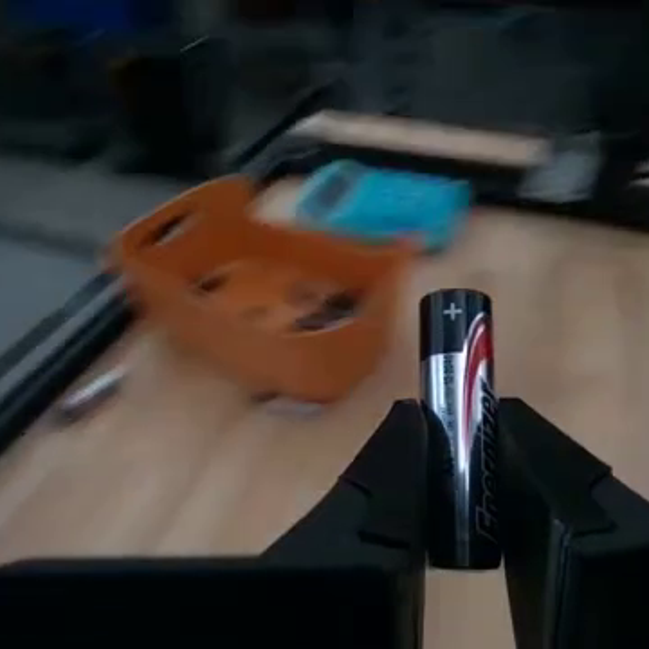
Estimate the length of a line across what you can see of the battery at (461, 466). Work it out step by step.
True size ≈ 4.7 cm
Endpoints: (453, 289), (466, 568)
Apparent size = √((466 − 453)² + (568 − 289)²) = 279 px
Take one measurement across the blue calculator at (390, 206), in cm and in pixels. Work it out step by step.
True size ≈ 16.3 cm
Endpoints: (301, 190), (460, 219)
Apparent size = √((460 − 301)² + (219 − 190)²) = 162 px
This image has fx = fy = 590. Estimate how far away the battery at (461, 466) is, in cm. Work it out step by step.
Distance = focal length × true size ÷ apparent size = 590 × 4.7 ÷ 279 = 9.9 cm
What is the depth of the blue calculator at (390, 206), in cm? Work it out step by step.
Distance = focal length × true size ÷ apparent size = 590 × 16.3 ÷ 162 = 59.4 cm
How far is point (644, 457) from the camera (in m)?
0.377
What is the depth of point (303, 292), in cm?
48.9
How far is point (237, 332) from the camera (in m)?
0.377
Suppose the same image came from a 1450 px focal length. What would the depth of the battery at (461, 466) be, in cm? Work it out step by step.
Distance = focal length × true size ÷ apparent size = 1450 × 4.7 ÷ 279 = 24.4 cm
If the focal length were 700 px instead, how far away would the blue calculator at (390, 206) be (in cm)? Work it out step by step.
Distance = focal length × true size ÷ apparent size = 700 × 16.3 ÷ 162 = 70.4 cm
